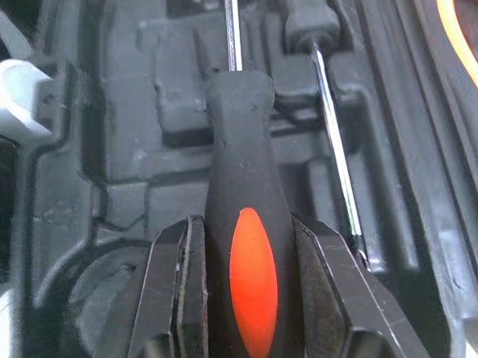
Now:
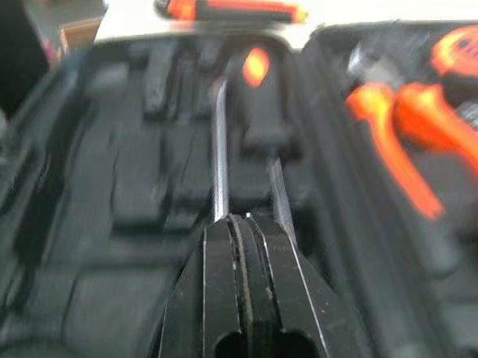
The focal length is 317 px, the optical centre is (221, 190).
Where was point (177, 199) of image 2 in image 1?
hidden
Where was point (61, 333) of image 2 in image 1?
[145, 238]
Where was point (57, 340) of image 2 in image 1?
[144, 243]
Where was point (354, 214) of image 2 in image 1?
[407, 108]
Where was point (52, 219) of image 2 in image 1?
[105, 137]
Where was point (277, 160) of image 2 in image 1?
[322, 51]
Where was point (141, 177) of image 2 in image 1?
[183, 87]
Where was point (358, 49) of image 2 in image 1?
out of view
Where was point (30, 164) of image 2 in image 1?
[71, 85]
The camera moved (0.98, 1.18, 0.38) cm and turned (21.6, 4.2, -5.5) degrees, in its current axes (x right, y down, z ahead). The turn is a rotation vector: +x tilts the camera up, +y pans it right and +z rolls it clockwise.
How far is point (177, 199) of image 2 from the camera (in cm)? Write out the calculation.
Match in image 1: hidden, so can't triangulate
Depth ≈ 13.0 cm
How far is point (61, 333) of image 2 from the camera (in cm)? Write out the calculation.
Match in image 1: (145, 238)
Lens distortion: small
Corrected for the turn = (145, 238) rotated by (-21.6, -4.2, 5.5) degrees = (96, 367)
Disparity in x = 96 − 61 = 35 px
Pixels from centre = 96 − 221 = -125 px
Depth = (focal length × move right − pixels from centre × move ahead) ÷ disparity = (317 × 0.98 − (-125) × 0.38) ÷ 35 = (310.66 − (-47.5)) ÷ 35 = 358.16 ÷ 35 = 10.2 cm
